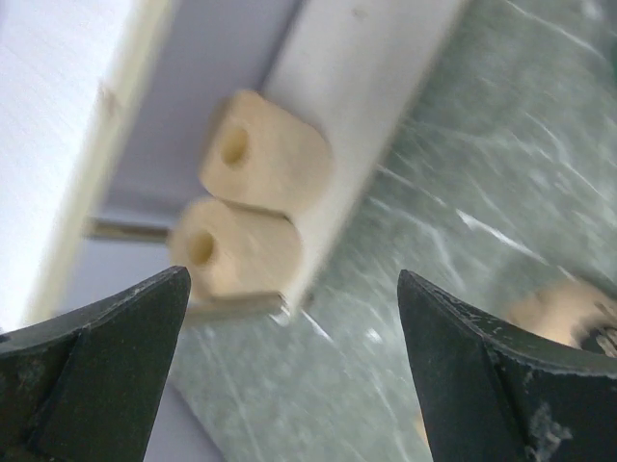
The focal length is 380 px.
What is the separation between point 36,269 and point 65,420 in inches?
6.94

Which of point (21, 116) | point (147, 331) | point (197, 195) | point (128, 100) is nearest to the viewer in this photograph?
point (147, 331)

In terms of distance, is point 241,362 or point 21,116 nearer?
point 21,116

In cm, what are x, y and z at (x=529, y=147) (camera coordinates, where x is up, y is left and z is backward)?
(8.9, -23.0, -38.7)

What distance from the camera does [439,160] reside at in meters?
0.437

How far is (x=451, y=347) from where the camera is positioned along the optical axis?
0.290 feet

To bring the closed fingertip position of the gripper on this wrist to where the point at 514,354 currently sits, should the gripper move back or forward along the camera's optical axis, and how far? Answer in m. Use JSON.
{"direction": "back", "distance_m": 0.082}

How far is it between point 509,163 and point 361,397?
324 millimetres

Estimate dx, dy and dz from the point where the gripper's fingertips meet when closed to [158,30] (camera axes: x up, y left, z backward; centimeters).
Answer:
(12.5, 7.9, -4.5)

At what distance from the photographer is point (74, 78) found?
0.667ft

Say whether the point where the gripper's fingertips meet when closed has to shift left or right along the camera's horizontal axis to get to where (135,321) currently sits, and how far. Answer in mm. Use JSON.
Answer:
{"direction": "left", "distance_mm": 51}

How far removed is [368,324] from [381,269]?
0.236 ft

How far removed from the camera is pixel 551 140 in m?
0.376

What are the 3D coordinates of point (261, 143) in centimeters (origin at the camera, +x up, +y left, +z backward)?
(8.7, 4.4, -36.5)

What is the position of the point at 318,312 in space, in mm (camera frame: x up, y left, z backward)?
(-107, -15, -514)

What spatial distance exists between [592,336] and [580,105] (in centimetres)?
23.0

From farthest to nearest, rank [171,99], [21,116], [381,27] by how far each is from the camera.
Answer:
[171,99] → [381,27] → [21,116]

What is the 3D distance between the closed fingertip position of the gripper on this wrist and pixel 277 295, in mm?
322

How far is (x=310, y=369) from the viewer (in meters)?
0.513

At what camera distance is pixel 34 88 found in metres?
0.233

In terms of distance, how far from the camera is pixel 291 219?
0.469 m

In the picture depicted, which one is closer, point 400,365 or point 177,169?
point 400,365

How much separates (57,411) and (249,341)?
520 millimetres

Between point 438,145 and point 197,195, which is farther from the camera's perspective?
point 197,195

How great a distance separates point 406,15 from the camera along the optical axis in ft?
1.326

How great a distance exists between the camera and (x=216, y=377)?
0.612 metres

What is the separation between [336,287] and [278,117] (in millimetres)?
233
